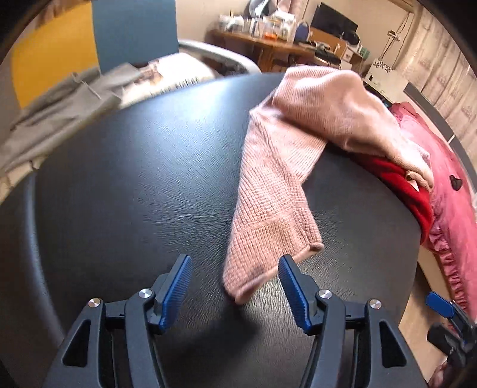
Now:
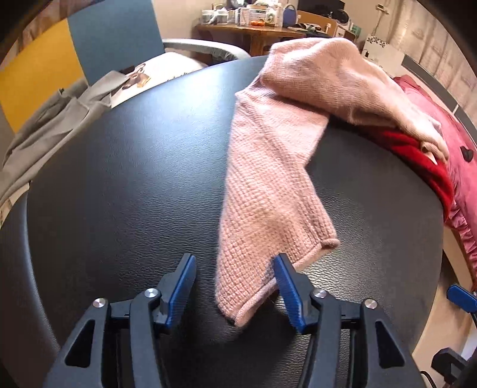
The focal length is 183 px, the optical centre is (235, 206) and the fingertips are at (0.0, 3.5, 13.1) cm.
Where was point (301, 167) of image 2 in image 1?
[299, 185]
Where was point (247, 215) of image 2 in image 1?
[254, 216]
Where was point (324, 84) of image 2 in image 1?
[326, 113]
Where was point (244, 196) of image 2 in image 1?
[253, 201]
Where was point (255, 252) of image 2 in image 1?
[258, 244]
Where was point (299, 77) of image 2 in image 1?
[306, 104]
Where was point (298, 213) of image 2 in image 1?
[294, 220]
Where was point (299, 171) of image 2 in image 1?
[297, 187]
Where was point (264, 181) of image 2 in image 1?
[269, 192]
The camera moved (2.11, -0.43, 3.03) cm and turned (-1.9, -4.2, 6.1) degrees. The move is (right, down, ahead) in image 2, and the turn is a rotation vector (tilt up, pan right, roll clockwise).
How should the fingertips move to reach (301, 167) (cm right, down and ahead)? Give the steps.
In image 1: (299, 185)
Lens distortion: too large to triangulate
Depth by eye: about 15.9 cm
Right of the camera: about 6.1 cm
Down from the camera: about -3.6 cm
From the fingertips = (right, down, depth) - fingertips = (6.1, -3.6, 15.9) - (0.0, 3.5, 13.1) = (6.1, -7.1, 2.8) cm
Between the fingers? no
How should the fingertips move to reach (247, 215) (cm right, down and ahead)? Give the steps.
In image 1: (254, 216)
Lens distortion: small
With the camera's turn undone = (254, 216) rotated by (1.9, 4.2, -6.1) degrees = (268, 207)
Disparity in x = 268 - 247 = 21 px
Pixels from centre = 268 - 235 = 33 px
Depth = (focal length * move right - pixels from centre * move ahead) / disparity = (183 * 2.11 - 33 * 3.03) / 21 = (386.13 - 99.99) / 21 = 286.14 / 21 = 13.6 cm
Right of the camera = (x - centre x) * depth / focal length = (247 - 235) * 13.6 / 183 = 0.9 cm
Down from the camera = (y - centre y) * depth / focal length = (215 - 206) * 13.6 / 183 = 0.7 cm
From the fingertips = (right, down, depth) - fingertips = (0.9, 0.7, 13.6) - (0.0, 3.5, 13.1) = (0.9, -2.8, 0.5) cm
Between the fingers? no
